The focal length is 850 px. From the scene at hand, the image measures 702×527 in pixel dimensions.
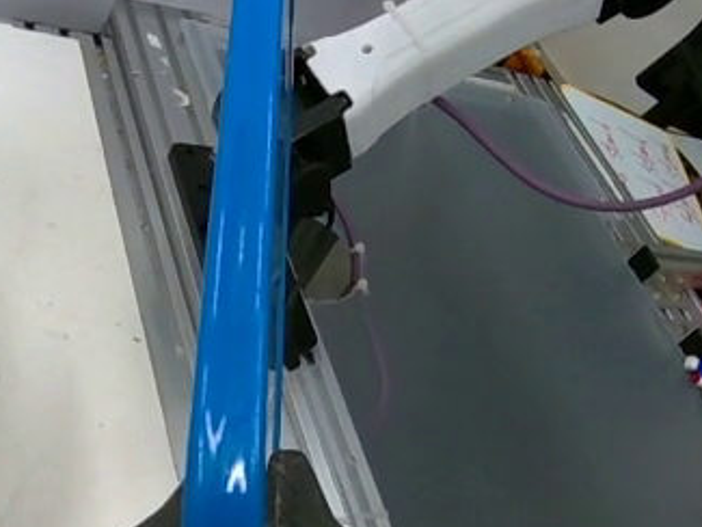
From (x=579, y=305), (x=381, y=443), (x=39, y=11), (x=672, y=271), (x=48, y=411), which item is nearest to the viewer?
(x=48, y=411)

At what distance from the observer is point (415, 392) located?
63.5cm

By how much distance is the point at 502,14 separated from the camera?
553 millimetres

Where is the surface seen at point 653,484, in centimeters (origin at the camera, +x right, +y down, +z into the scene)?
(24.8, 18.2, 69.7)

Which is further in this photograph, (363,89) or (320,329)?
(320,329)

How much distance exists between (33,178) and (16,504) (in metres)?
0.26

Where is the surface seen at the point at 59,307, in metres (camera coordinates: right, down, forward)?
(-0.185, 0.028, 0.528)

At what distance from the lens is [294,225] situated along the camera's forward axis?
0.58m

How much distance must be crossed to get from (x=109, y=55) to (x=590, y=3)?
1.317 ft

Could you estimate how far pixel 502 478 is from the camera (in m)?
0.62

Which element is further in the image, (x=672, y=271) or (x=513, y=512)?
(x=672, y=271)

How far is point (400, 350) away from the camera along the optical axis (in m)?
0.66

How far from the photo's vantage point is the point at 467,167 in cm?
89.7

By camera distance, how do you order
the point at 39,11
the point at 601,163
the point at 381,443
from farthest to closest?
1. the point at 601,163
2. the point at 39,11
3. the point at 381,443

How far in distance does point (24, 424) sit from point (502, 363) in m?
0.40

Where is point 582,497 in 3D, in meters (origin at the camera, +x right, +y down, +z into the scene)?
(0.176, 0.179, 0.645)

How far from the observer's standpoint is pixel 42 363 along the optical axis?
49.4cm

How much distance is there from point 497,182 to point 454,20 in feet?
1.21

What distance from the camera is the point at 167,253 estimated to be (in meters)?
0.60

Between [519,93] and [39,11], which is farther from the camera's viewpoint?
[519,93]

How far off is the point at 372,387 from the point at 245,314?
0.55 m

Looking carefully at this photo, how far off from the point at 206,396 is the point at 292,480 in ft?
0.17

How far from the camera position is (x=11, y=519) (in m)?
0.42
